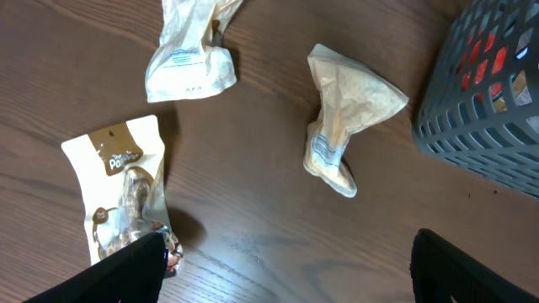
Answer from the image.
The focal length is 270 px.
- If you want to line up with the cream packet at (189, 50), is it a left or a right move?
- Left
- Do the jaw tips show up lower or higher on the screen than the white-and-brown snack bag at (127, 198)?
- Lower
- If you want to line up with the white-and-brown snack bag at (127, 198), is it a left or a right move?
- Left
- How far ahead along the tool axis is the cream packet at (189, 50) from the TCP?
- 306 mm
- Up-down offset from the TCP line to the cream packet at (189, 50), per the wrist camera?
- 34 mm up
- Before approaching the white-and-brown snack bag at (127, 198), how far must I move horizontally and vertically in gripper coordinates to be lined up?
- 184 mm left, 134 mm down
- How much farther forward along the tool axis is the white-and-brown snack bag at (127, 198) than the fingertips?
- 215 mm
